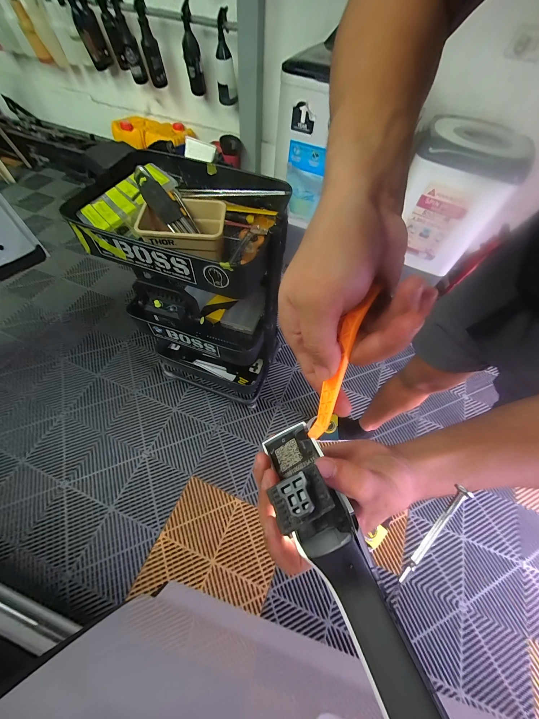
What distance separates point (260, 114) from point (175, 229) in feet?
3.89

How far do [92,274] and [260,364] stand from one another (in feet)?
3.61

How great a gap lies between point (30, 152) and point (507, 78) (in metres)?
2.61

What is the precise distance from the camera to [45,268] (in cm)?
132.8

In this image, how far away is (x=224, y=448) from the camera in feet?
3.33

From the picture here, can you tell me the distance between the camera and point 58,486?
89.7 cm

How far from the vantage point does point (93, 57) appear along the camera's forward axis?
1.19 metres

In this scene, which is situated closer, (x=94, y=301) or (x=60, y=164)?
(x=94, y=301)

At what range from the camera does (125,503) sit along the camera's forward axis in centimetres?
89.3

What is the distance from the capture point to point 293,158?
1015mm

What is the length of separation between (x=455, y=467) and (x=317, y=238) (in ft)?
0.77

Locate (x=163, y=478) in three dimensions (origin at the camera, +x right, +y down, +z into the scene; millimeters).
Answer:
(-385, 434, 946)

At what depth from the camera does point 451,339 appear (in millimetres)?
531

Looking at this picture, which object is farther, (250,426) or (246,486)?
(250,426)

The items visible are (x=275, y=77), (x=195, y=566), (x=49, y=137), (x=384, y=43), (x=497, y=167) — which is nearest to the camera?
(x=384, y=43)

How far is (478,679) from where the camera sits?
72.9 cm

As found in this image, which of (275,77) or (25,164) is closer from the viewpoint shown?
(275,77)

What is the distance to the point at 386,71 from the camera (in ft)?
0.58

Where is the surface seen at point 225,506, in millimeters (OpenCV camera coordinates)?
(-154, 516, 915)

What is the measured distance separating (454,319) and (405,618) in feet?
3.07

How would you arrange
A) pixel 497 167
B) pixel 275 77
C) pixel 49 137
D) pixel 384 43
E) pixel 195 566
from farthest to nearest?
pixel 49 137 > pixel 275 77 > pixel 497 167 > pixel 195 566 > pixel 384 43

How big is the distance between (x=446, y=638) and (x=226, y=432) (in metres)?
0.93

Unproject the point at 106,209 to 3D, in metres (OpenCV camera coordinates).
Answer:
(-0.326, -0.299, 0.519)
